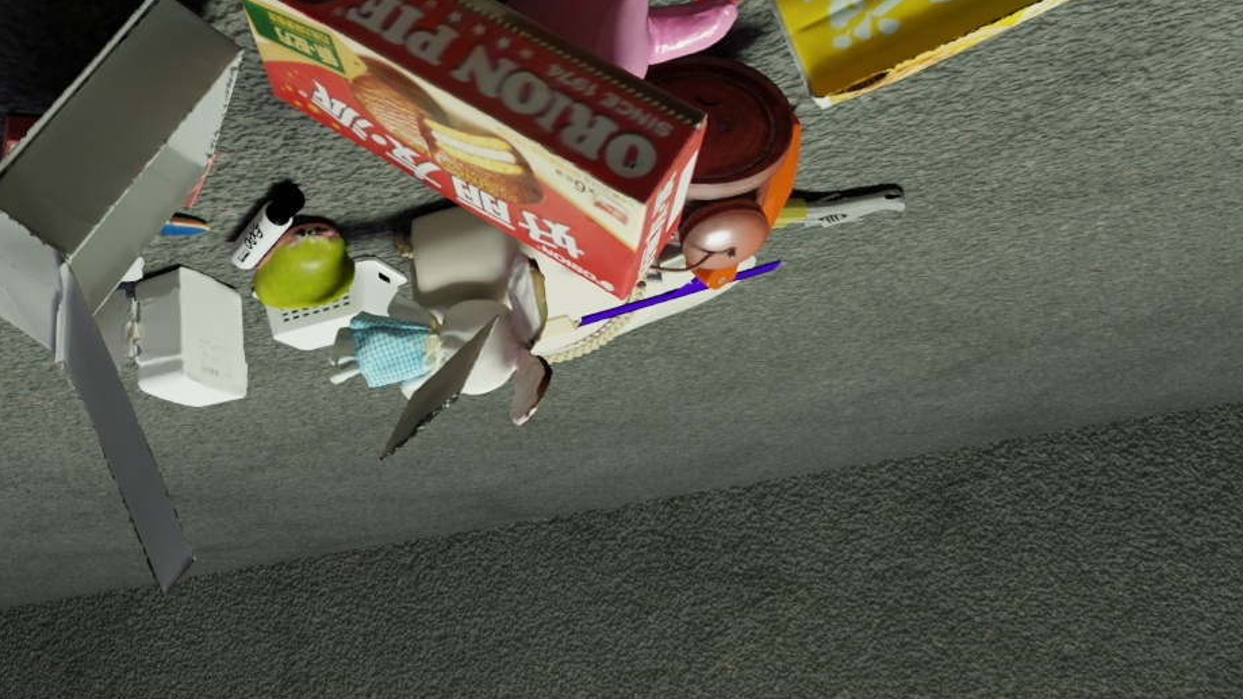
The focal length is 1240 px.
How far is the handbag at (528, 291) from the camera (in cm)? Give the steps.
Endpoints: (399, 233), (599, 347)
Real size ~ 19.9 cm
Apparent size = sqrt((599 - 399)**2 + (347 - 233)**2) = 230 px
Depth = focal length * real size / apparent size = 1240 * 19.9 / 230 = 107.3 cm
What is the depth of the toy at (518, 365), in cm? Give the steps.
Endpoints: (332, 359), (550, 366)
Real size ~ 17.6 cm
Apparent size = sqrt((550 - 332)**2 + (366 - 359)**2) = 218 px
Depth = focal length * real size / apparent size = 1240 * 17.6 / 218 = 100.1 cm
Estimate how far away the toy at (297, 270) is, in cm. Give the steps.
Endpoints: (255, 271), (354, 271)
Real size ~ 8.3 cm
Apparent size = 354 - 255 = 99 px
Depth = focal length * real size / apparent size = 1240 * 8.3 / 99 = 104.0 cm
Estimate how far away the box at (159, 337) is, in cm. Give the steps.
Endpoints: (89, 315), (242, 315)
Real size ~ 13.6 cm
Apparent size = 242 - 89 = 153 px
Depth = focal length * real size / apparent size = 1240 * 13.6 / 153 = 110.2 cm
